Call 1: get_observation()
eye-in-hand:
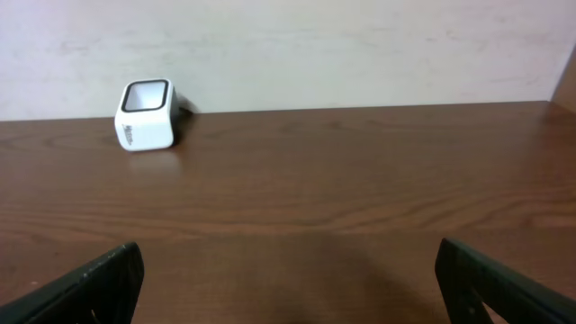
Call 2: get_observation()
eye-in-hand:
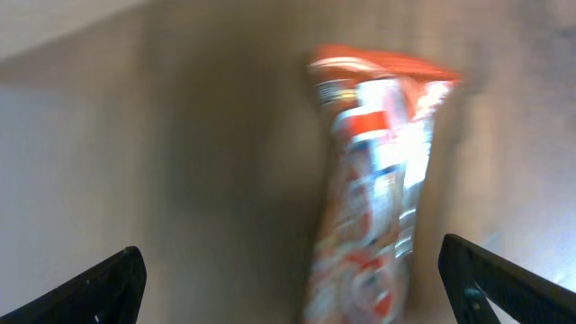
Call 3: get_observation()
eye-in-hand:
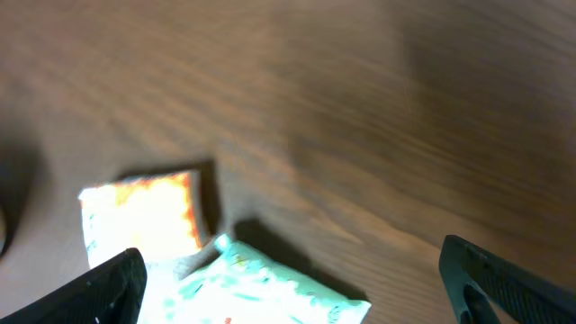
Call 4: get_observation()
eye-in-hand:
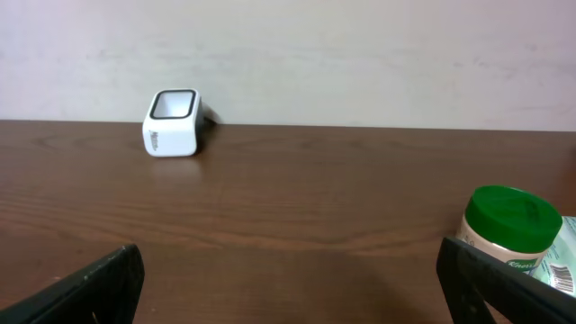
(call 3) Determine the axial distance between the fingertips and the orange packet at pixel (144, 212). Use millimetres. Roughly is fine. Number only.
80

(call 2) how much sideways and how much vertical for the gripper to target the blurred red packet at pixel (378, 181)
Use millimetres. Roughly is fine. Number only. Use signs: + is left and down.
(-41, -9)

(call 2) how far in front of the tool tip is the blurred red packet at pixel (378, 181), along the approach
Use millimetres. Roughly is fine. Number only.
43

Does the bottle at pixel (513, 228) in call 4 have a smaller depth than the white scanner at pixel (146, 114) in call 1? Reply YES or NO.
YES

